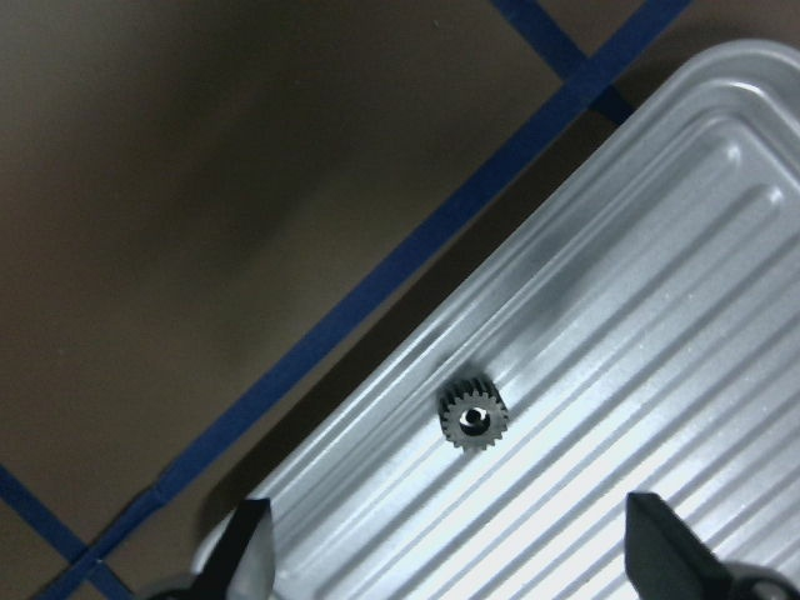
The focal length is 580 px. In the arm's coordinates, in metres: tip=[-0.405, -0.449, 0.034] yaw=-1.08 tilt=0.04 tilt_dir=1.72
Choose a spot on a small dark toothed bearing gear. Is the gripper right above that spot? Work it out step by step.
Small dark toothed bearing gear: at (473, 413)
Going straight down, the gripper lands at: (442, 459)
Gap right in the picture ≈ 0.011 m
Gap up in the picture ≈ 0.016 m
Picture right, in the arm's axes = (cos(yaw), sin(yaw)) = (cos(-1.08), sin(-1.08)) = (0.471, -0.882)
Picture up, in the arm's axes = (-sin(yaw), cos(yaw)) = (0.882, 0.471)
Move = gap right × picture right + gap up × picture up = 0.011 × (0.471, -0.882) + 0.016 × (0.882, 0.471) = (0.019, -0.002) m
New position = tip + move = (-0.405, -0.449) + (0.019, -0.002) = (-0.386, -0.451) m
Distance to move = √(0.019² + (-0.002)²) = 0.019 m
Lined up (within 0.02 m)? 0.019 < 0.02, so yes
